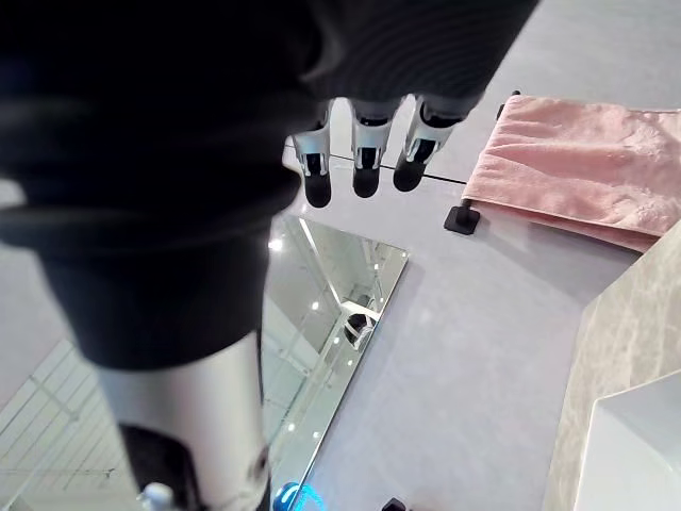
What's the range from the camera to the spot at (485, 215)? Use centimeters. 66.4
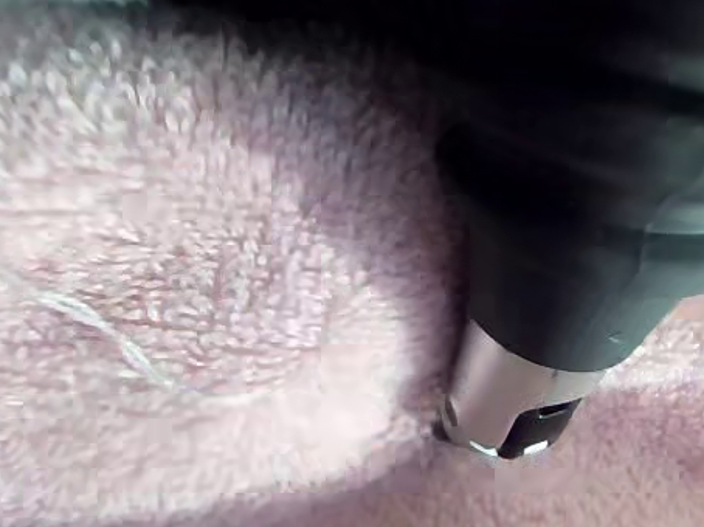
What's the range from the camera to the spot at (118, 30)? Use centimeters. 7.4
